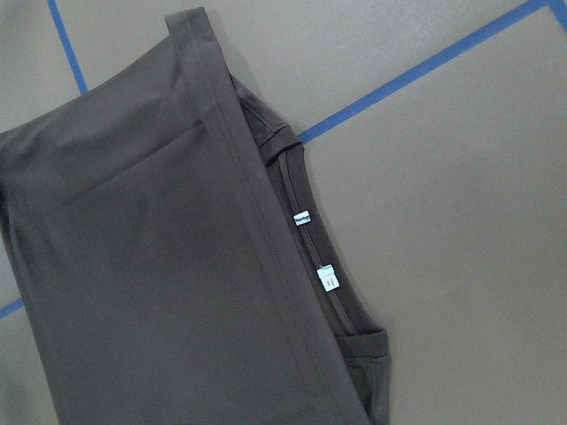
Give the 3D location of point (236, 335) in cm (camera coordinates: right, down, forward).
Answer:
(-4.2, 10.8, 35.7)

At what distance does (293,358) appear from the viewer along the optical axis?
33.8 cm

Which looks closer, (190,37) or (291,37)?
(291,37)

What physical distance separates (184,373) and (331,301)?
154 mm

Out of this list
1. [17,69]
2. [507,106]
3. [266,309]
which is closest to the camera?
[507,106]

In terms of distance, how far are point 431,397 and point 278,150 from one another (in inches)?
8.96

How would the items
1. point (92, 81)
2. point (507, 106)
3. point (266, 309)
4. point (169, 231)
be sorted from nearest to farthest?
point (507, 106)
point (266, 309)
point (169, 231)
point (92, 81)

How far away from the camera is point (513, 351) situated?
0.944ft

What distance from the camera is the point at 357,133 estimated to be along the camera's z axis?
33.4 cm

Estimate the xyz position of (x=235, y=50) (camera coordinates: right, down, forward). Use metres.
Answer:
(-0.045, -0.147, 0.376)

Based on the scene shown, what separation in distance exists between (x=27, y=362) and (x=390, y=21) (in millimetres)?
489

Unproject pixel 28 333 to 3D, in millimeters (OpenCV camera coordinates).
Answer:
(-274, 131, 438)

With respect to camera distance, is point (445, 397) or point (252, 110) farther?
point (252, 110)

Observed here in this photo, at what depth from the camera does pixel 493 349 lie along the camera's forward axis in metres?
0.292

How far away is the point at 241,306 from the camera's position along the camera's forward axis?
358 millimetres

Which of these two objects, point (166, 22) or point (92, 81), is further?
point (92, 81)

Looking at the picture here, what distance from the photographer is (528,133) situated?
0.963ft

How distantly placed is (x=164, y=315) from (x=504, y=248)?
29.3 cm

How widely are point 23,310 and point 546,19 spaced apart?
0.552 metres

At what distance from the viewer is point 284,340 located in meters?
0.342

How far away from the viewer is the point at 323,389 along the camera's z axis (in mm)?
328

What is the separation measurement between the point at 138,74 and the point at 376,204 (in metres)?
0.270

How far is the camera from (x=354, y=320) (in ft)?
1.065
